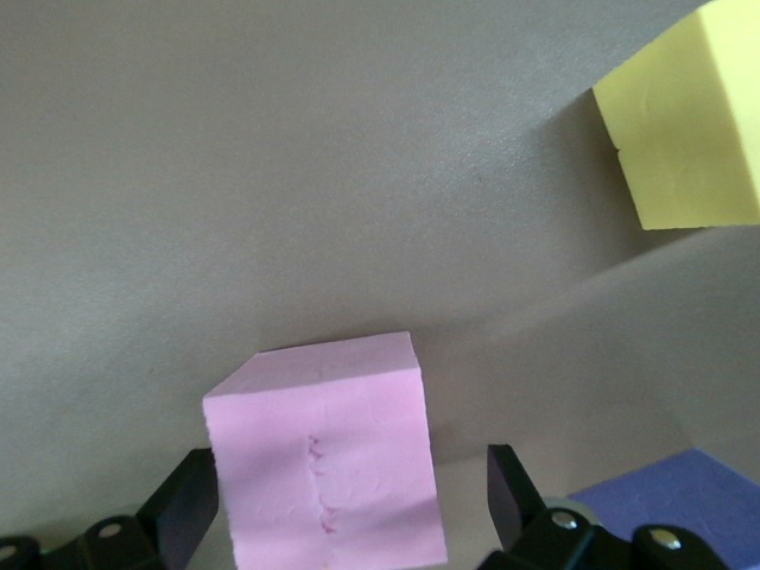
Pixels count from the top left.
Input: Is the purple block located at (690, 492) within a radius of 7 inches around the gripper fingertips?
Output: Yes
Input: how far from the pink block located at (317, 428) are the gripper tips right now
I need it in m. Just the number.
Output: 0.039
